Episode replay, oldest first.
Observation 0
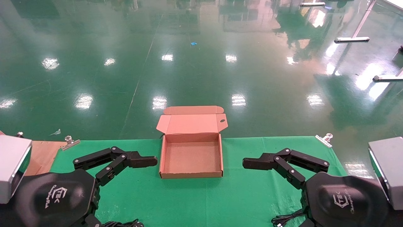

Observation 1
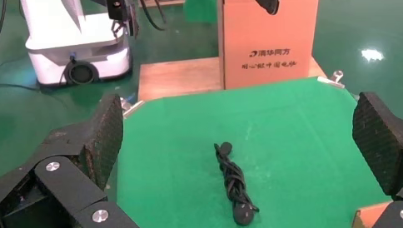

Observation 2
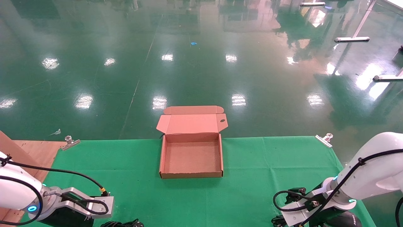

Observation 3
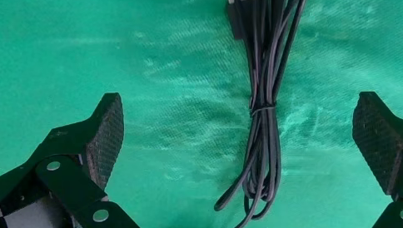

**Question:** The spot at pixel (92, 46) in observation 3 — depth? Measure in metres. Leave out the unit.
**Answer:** 0.17

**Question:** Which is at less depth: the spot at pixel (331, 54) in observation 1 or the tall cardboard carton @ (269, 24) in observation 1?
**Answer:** tall cardboard carton @ (269, 24) in observation 1

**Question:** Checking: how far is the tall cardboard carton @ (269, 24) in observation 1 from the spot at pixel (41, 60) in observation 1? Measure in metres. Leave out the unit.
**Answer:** 1.41

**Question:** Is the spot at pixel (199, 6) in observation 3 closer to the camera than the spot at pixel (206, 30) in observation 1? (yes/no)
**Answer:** Yes

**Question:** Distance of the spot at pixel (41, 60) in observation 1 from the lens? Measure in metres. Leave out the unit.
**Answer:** 2.18

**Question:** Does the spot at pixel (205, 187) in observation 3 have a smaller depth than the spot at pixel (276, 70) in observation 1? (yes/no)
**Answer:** Yes

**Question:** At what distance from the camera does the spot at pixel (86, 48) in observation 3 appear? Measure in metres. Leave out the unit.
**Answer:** 0.17

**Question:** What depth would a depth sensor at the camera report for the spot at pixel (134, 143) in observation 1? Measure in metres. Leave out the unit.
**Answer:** 0.84

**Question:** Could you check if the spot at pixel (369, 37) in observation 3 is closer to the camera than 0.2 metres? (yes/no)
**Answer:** Yes

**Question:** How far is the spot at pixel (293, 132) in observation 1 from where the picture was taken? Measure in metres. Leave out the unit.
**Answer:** 0.83

